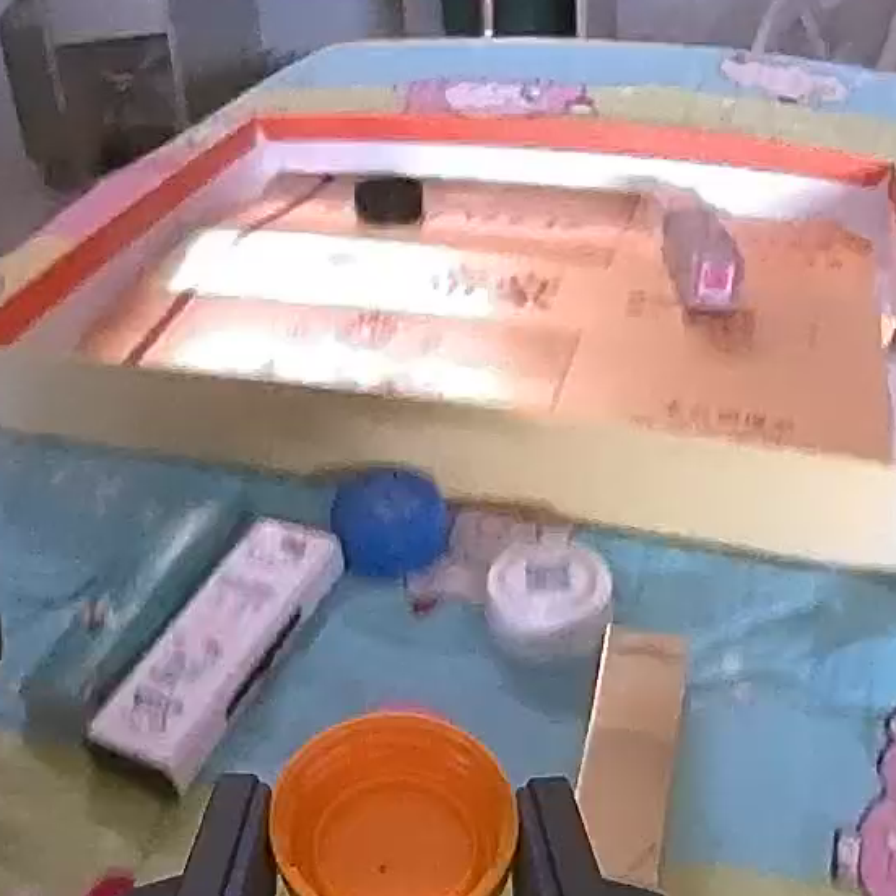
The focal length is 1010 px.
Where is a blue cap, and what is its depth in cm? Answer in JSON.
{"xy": [387, 513], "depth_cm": 25.0}
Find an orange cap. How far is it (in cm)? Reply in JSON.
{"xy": [397, 822], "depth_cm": 11.7}
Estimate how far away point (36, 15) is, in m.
1.906
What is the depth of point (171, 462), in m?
0.296
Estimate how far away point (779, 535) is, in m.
0.237
